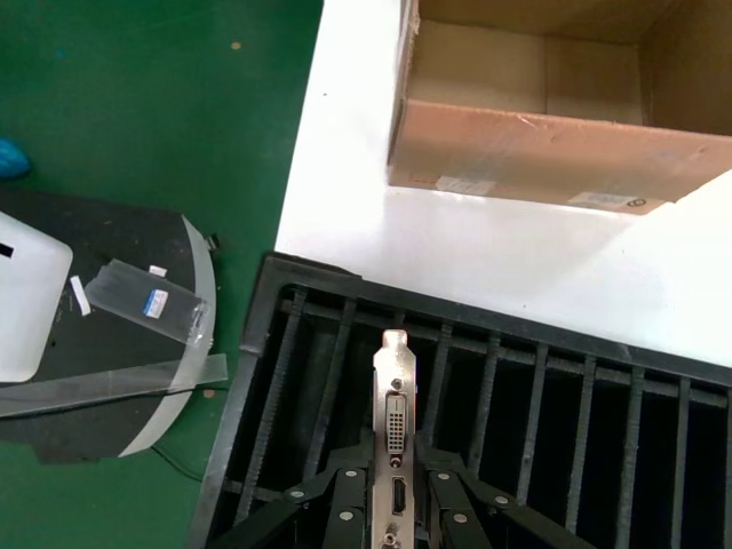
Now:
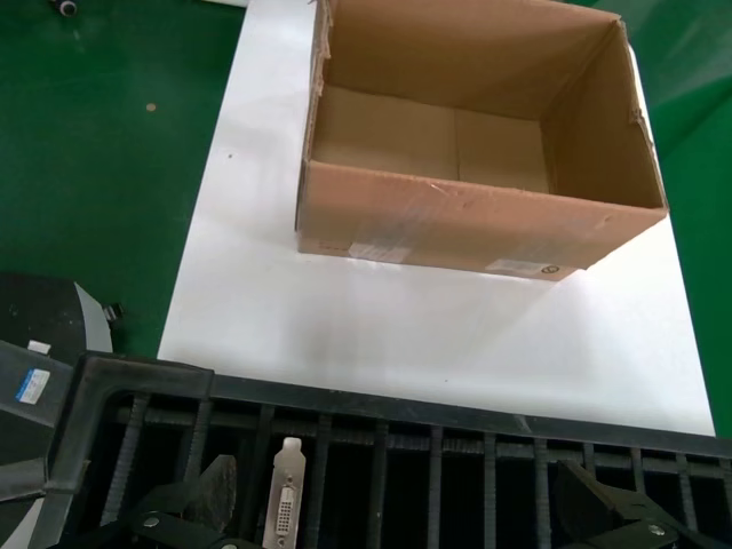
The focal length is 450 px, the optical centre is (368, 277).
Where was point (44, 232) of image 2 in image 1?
[149, 170]
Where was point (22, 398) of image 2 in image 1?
[148, 313]
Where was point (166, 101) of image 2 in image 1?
[249, 38]
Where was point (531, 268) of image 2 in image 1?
[616, 201]
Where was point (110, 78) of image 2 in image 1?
[197, 18]
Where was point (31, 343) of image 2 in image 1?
[151, 268]
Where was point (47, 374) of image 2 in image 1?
[166, 294]
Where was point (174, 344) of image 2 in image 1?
hidden
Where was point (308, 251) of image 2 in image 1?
[398, 183]
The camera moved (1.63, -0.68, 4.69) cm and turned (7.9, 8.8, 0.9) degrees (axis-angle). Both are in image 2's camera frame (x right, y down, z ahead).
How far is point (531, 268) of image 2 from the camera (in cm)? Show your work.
Same point in image 1: (616, 201)
Lens distortion: small
Corrected for the turn = (616, 201) rotated by (-7.9, -8.8, -0.9) degrees = (529, 264)
Shift in y = 264 − 268 = -4 px, too small to triangulate
Depth by eye ≈ 48.2 cm
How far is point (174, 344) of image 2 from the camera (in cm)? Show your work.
Same point in image 1: hidden, so can't triangulate
Depth by eye ≈ 42.1 cm
